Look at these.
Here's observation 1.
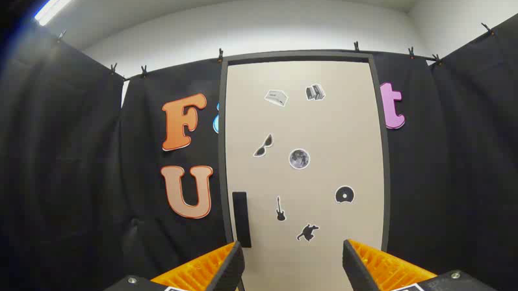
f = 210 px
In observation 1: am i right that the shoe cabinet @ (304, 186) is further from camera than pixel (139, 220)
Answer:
No
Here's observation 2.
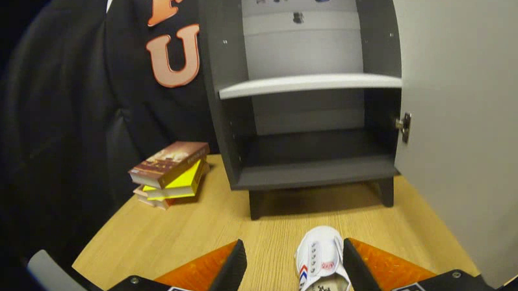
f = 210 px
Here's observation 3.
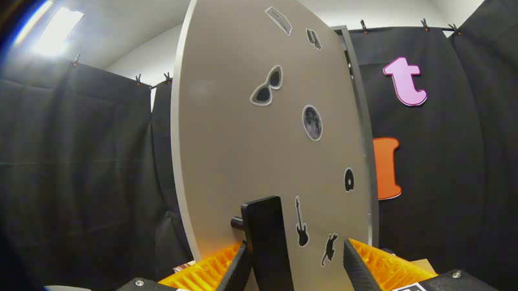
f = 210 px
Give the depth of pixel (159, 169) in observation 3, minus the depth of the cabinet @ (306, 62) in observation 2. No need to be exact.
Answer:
648 mm
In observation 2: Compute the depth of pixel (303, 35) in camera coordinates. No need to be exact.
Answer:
535 mm
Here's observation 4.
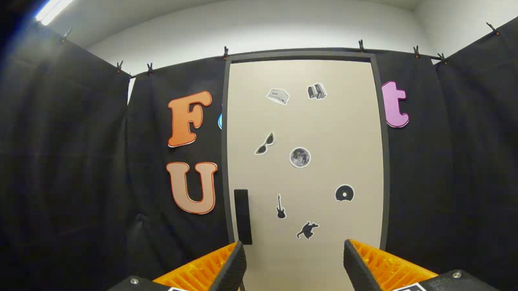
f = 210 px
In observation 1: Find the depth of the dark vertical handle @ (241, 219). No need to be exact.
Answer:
432 mm
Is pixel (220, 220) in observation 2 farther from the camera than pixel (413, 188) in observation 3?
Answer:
No
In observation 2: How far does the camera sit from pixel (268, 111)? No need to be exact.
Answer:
628 mm
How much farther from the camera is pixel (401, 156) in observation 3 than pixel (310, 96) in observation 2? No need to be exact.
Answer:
183 mm
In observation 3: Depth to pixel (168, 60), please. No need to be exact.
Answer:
1727 mm
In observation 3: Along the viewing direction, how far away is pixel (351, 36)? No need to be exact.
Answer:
915 mm
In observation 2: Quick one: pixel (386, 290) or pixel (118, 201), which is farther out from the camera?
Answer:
Pixel (118, 201)
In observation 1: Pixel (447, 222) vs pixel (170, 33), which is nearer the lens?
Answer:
Pixel (447, 222)
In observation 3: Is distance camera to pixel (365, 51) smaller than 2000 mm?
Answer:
Yes
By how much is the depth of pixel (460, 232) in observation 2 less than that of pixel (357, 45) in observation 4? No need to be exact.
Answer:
890 mm
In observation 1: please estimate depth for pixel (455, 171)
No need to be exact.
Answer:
771 mm
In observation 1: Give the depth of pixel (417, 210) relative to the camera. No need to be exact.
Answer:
812 mm
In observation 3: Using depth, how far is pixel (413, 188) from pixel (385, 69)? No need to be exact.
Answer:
658 mm
